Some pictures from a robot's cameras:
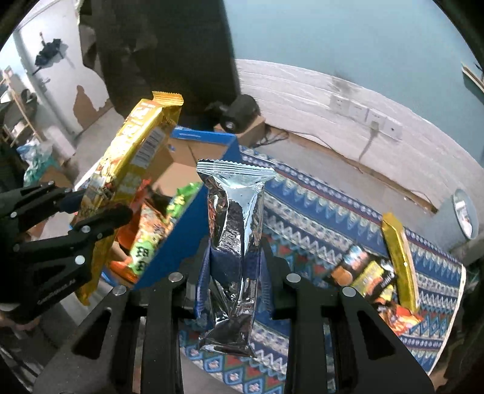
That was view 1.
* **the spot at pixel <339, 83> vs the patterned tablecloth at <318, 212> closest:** the patterned tablecloth at <318, 212>
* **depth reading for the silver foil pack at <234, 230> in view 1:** 10 centimeters
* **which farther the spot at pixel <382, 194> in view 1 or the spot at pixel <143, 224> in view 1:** the spot at pixel <382, 194> in view 1
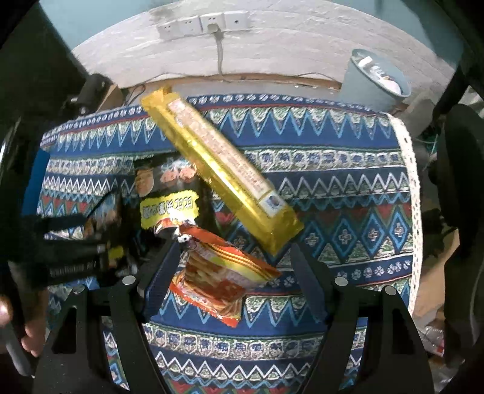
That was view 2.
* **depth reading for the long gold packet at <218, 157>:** 16 centimeters
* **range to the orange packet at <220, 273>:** 13 centimeters
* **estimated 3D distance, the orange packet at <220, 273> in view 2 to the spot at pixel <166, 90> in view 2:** 21 centimeters
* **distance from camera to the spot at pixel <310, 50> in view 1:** 54 centimeters
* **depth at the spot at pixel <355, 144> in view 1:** 75 centimeters
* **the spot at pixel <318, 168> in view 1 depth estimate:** 86 centimeters
